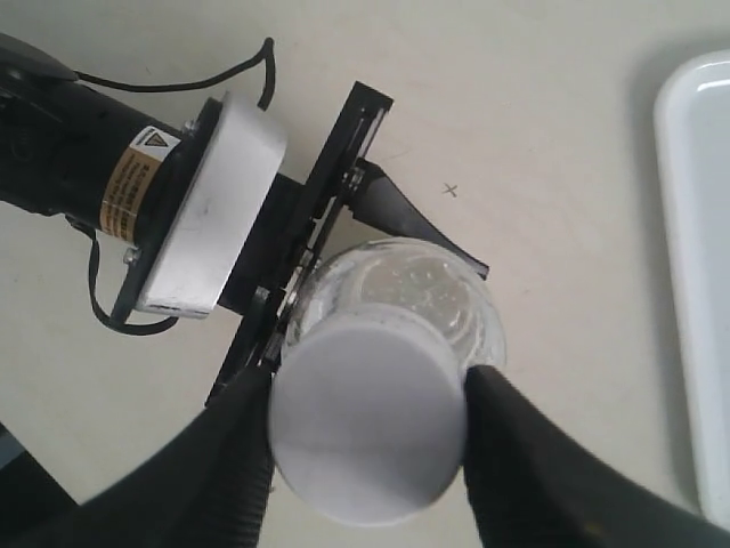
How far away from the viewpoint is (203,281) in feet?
0.58

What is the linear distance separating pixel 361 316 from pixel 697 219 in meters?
0.27

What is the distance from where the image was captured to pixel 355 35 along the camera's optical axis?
0.34 meters

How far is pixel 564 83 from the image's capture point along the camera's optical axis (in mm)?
321

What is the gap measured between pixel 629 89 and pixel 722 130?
0.05m

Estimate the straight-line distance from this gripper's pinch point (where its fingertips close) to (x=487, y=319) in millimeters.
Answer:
74

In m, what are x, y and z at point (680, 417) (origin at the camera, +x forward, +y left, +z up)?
(0.310, -0.173, -0.090)

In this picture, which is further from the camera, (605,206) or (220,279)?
(605,206)

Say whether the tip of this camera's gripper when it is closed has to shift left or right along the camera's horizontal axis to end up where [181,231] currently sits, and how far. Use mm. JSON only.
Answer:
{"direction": "left", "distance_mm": 57}

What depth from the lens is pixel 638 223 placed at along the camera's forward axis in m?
0.31

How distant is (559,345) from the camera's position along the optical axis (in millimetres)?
322

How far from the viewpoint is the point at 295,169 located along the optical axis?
35.0 centimetres

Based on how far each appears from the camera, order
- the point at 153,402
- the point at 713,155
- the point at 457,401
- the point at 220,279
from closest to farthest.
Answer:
1. the point at 457,401
2. the point at 220,279
3. the point at 713,155
4. the point at 153,402

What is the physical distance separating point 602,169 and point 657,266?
0.06 meters

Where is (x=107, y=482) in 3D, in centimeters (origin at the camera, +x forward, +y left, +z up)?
(37.5, 16.9, -15.2)

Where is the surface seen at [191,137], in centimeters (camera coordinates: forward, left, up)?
(17.8, 5.4, 3.6)

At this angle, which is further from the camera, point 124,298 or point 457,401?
point 124,298

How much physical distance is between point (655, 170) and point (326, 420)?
0.28 metres

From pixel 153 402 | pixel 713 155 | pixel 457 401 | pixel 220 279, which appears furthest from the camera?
pixel 153 402

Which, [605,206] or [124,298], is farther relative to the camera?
[605,206]

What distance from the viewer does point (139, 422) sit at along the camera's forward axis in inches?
14.56

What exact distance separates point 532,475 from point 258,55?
1.068ft

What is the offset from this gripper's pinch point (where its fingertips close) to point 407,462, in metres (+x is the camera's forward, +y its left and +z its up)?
(-0.014, -0.007, -0.006)

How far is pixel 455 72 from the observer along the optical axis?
0.33 m

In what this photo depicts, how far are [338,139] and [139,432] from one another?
24.7 centimetres

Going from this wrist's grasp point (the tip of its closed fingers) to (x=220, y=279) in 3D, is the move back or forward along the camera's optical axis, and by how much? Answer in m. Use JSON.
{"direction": "forward", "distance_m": 0.060}

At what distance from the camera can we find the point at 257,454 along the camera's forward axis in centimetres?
10.5
